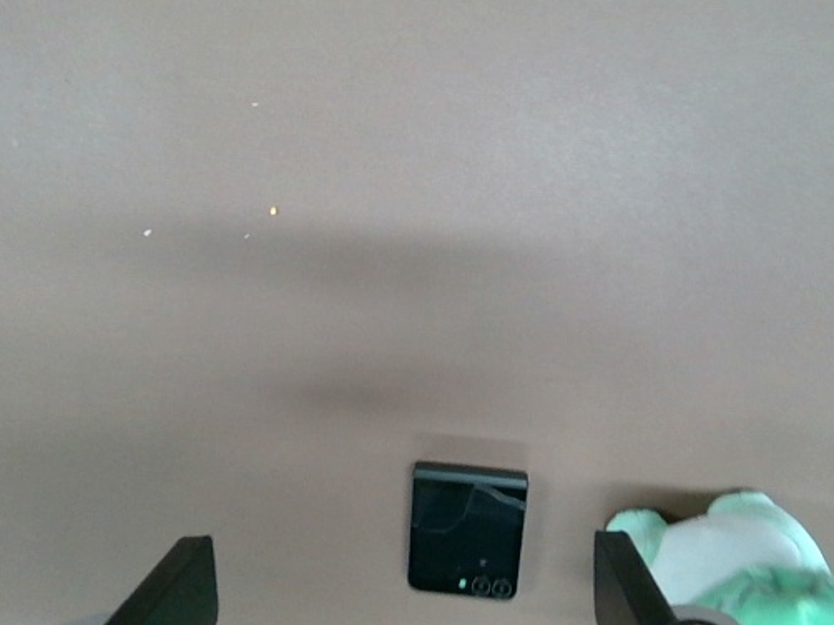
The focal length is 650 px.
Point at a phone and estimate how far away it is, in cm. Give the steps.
Position in the image: (467, 531)
Opposite edges: (409, 525), (523, 536)
Size in the image = √((523 − 409)² + (536 − 525)²) = 115 px
Real size ≈ 7.1 cm
Distance from the camera = focal length × real size / size in the image = 650 × 7.1 / 115 = 40.1 cm
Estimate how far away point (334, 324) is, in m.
0.39
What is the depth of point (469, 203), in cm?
37.1
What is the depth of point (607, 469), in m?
0.39
